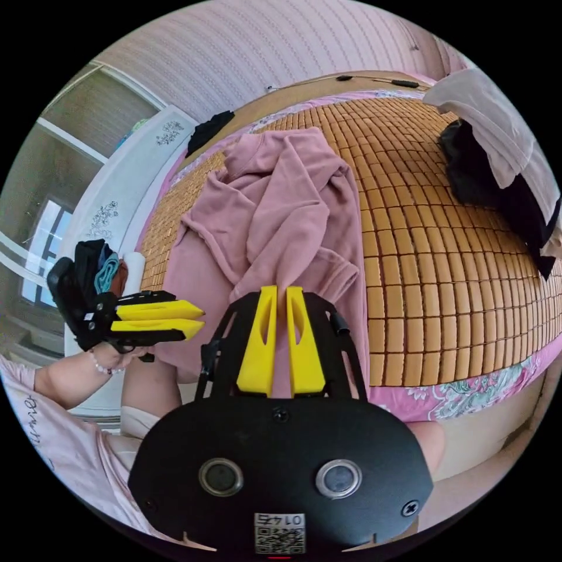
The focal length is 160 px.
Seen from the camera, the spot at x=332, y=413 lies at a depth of 4.4 cm.
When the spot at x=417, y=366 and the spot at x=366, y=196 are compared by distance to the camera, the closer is the spot at x=417, y=366.
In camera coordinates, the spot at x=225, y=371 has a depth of 6.2 cm.
